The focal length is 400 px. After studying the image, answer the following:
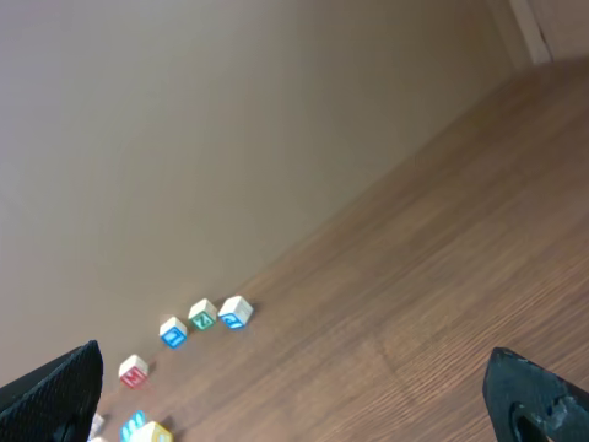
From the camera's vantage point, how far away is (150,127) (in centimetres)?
56.7

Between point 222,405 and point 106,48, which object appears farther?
point 106,48

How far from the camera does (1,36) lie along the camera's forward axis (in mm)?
504

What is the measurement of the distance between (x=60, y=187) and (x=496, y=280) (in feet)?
1.835

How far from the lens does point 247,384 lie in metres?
0.434

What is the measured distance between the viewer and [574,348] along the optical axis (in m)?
0.255

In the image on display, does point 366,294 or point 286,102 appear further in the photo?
point 286,102

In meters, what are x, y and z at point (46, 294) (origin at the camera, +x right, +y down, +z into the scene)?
(-0.372, 0.109, 0.590)

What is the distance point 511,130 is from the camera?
53.3 cm

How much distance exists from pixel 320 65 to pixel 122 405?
57.8 cm

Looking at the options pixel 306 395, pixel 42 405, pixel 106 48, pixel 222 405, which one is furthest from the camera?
pixel 106 48

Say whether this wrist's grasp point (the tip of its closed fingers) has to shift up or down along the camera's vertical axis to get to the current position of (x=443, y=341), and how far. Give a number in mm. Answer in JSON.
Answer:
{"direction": "down", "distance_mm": 63}

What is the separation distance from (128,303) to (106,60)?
35.8 cm

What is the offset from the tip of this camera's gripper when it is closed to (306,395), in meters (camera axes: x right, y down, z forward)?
(0.011, 0.127, 0.272)

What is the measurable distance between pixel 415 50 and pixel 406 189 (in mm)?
228

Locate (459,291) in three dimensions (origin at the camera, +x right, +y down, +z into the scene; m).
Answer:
(0.148, 0.063, 0.356)

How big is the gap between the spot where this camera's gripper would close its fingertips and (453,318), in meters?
0.280

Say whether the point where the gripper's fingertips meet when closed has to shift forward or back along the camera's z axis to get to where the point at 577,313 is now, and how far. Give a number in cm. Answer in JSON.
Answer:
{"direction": "forward", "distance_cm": 17.8}

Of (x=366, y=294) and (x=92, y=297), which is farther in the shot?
(x=92, y=297)

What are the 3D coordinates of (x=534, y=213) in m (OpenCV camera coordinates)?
(0.229, -0.008, 0.378)

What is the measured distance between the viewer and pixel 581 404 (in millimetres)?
66

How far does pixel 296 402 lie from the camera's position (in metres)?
0.368

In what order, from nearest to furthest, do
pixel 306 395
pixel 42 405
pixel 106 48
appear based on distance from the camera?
pixel 42 405
pixel 306 395
pixel 106 48

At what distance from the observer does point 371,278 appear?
457mm

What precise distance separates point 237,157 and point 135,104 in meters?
0.160

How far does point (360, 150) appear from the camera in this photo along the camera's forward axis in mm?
642

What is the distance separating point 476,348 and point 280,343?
0.749 ft
